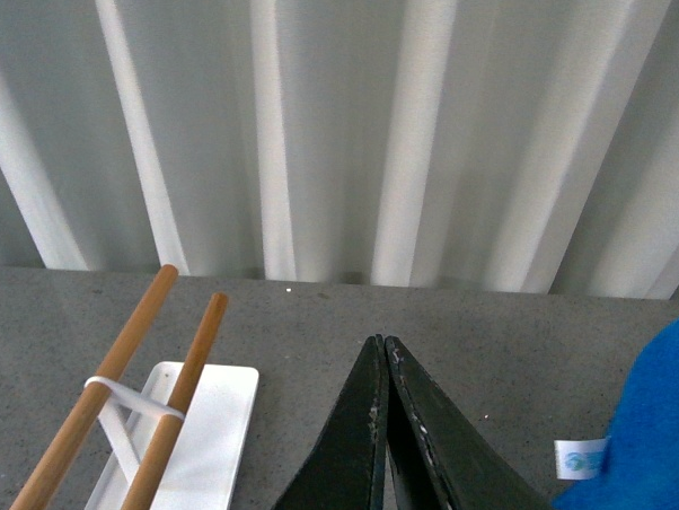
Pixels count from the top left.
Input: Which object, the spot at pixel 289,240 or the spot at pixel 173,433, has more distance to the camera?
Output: The spot at pixel 289,240.
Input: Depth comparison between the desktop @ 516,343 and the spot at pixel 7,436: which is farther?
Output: The desktop @ 516,343.
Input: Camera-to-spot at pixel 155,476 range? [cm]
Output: 25.1 cm.
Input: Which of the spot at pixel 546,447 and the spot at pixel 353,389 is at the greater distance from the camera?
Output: The spot at pixel 546,447.
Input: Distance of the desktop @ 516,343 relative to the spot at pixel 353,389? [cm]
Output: 49.7 cm.
